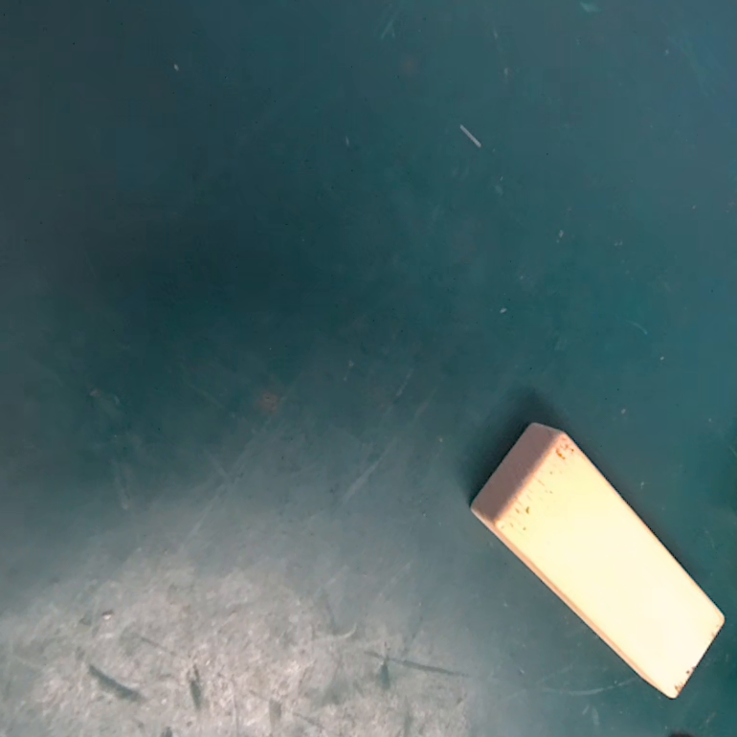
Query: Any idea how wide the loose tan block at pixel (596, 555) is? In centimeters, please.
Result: 2.9 cm
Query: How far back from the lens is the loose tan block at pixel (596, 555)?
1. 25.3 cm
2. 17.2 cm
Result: 2. 17.2 cm
